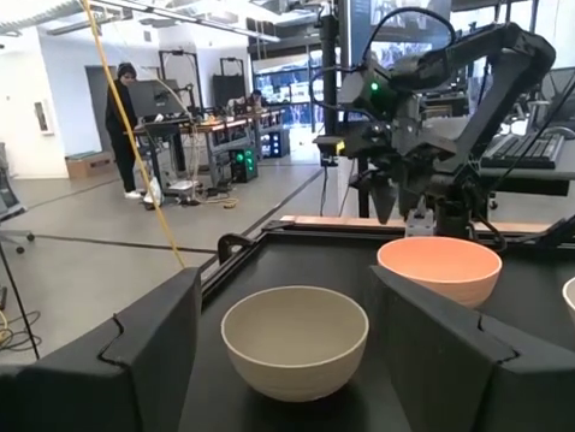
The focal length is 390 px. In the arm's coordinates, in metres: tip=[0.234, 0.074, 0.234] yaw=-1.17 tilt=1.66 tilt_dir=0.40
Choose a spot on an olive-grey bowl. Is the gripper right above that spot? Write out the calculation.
Olive-grey bowl: pixel (295, 342)
Going straight down, the gripper lands: below the image
Error right in the image ≈ 0.019 m
Error up in the image ≈ 0.312 m
Image right, in the arm's axes = (cos(yaw), sin(yaw)) = (cos(-1.17), sin(-1.17)) = (0.390, -0.921)
Image up, in the arm's axes = (-sin(yaw), cos(yaw)) = (0.921, 0.390)
Move = error right * image right + error up * image up = 0.019 * (0.390, -0.921) + 0.312 * (0.921, 0.390) = (0.295, 0.104) m
New position = tip + move = (0.234, 0.074) + (0.295, 0.104) = (0.529, 0.178) m
Length of the move = sqrt(0.295^2 + 0.104^2) = 0.313 m
Lined up (within 0.02 m)? 0.313 >= 0.02, so no
